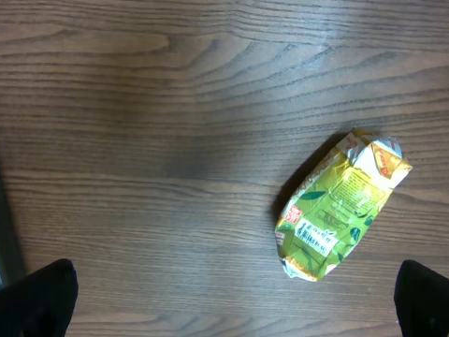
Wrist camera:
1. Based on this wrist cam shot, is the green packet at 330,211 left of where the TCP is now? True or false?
false
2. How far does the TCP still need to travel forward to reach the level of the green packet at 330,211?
Looks like 14 centimetres.
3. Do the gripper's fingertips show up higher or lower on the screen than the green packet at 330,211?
In the 2D image, the gripper's fingertips appear lower than the green packet at 330,211.
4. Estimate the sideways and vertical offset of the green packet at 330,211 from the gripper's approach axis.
Move 8 centimetres to the right and 7 centimetres down.
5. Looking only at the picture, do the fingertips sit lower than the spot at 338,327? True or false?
False.
